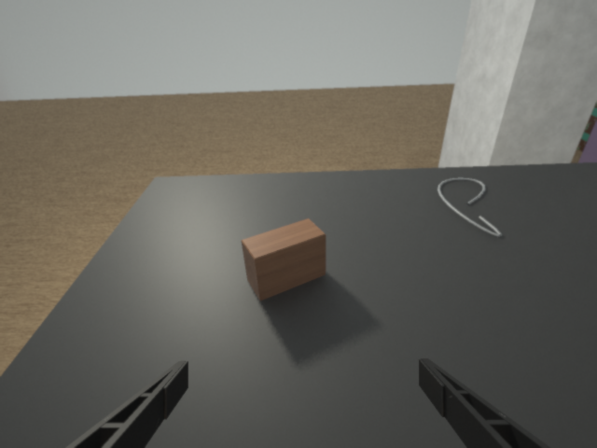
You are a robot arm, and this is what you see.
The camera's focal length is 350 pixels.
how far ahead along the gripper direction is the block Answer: 28.6 cm.
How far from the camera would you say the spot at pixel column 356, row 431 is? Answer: 31.2 cm.
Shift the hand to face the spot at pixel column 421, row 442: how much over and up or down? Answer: Right by 10.3 cm / down by 12.7 cm.
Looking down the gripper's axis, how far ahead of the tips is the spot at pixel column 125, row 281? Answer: 34.2 cm.
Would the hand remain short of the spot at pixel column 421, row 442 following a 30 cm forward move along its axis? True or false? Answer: False.
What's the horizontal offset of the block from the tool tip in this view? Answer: Left by 2.1 cm.
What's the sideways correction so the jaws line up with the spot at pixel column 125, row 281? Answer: Left by 24.8 cm.
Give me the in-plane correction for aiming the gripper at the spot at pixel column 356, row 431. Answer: Right by 4.9 cm / down by 12.3 cm.
